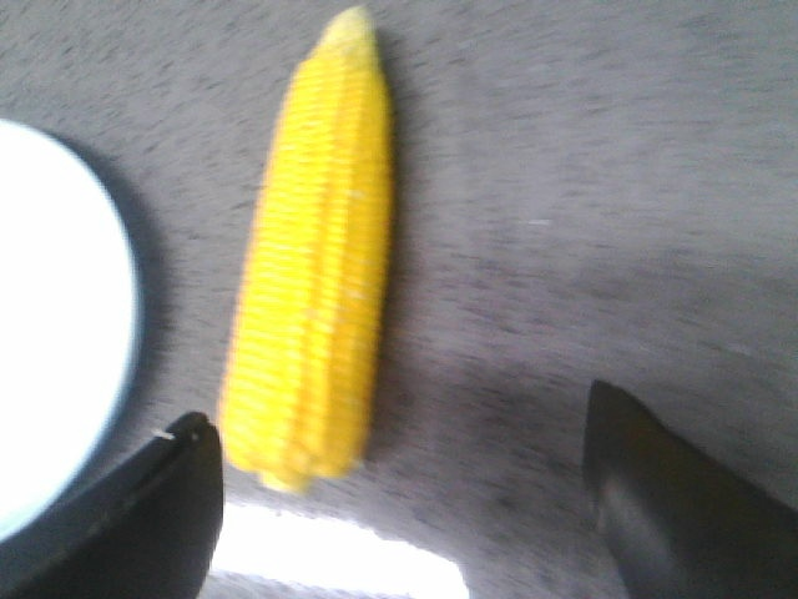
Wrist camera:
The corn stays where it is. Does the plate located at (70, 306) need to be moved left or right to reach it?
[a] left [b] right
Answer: b
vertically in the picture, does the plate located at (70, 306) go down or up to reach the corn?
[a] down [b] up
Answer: a
